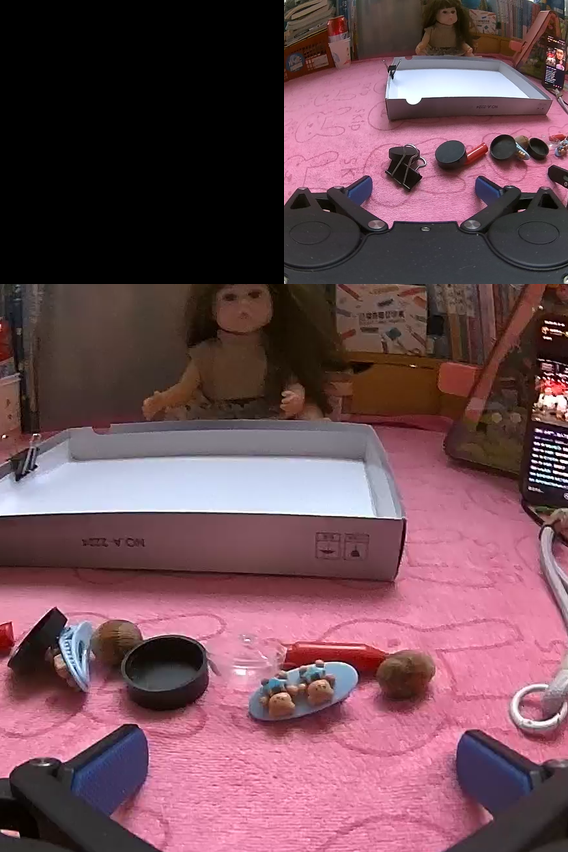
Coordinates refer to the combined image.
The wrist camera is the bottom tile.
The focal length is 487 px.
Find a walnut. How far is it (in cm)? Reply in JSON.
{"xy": [405, 673], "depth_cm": 17.5}
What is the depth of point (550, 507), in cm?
35.5
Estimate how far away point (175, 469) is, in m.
0.396
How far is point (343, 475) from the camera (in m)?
0.390
